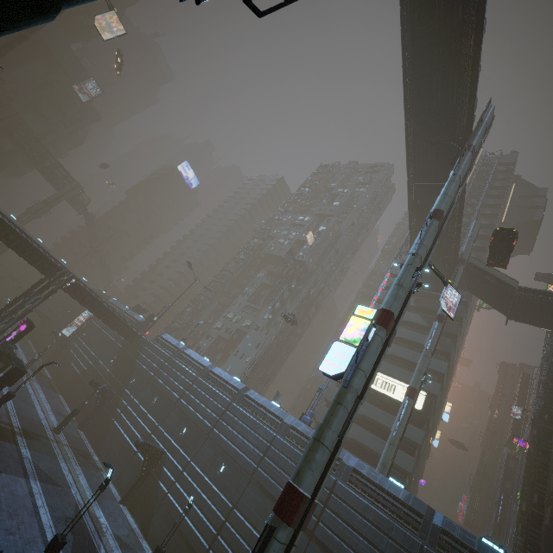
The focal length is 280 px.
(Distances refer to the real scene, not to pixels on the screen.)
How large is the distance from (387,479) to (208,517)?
14195 mm

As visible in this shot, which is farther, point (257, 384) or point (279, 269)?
point (279, 269)

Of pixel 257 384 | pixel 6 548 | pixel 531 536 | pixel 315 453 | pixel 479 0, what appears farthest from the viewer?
pixel 257 384

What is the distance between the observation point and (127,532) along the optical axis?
70.6 ft

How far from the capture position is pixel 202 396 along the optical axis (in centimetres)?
2978

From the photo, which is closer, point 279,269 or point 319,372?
point 279,269

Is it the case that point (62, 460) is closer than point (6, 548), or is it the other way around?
point (6, 548)

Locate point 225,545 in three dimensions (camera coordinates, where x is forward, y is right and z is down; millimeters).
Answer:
(20250, -3702, 19712)

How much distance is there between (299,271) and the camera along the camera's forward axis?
186 feet

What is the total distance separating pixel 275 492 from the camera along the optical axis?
2142 cm

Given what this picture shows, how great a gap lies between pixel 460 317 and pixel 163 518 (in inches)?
1601

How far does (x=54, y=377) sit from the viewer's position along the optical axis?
135ft

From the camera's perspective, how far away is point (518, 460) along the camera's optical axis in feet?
138

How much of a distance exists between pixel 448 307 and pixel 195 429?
2984 centimetres

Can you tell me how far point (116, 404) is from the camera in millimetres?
33188

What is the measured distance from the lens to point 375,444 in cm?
3123

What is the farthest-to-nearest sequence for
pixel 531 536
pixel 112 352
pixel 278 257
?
pixel 278 257, pixel 112 352, pixel 531 536

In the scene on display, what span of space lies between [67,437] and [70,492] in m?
9.44

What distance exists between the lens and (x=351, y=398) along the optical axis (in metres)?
12.3

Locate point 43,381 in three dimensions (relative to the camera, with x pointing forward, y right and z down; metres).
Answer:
(37.47, -31.56, 14.23)

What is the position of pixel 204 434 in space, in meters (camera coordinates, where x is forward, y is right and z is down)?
(26.95, -7.03, 15.37)

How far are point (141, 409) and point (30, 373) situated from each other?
18.2 meters

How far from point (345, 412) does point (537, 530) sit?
27.7m
